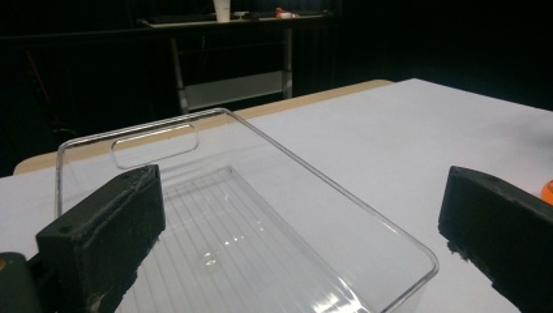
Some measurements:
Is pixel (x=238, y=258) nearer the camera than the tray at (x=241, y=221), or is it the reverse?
pixel (x=238, y=258)
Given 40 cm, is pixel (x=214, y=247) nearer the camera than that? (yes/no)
yes
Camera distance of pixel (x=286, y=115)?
50.5 cm
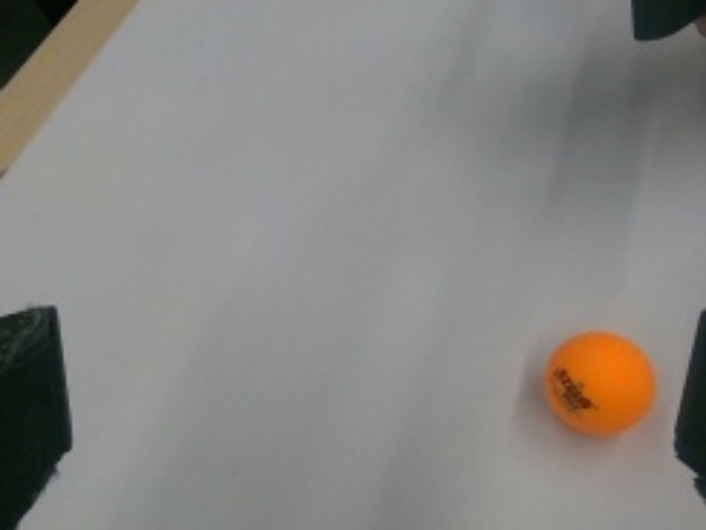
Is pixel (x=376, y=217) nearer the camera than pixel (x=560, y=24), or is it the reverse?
pixel (x=376, y=217)
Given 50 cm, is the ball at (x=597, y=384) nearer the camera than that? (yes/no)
yes
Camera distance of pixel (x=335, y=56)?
43.0 cm
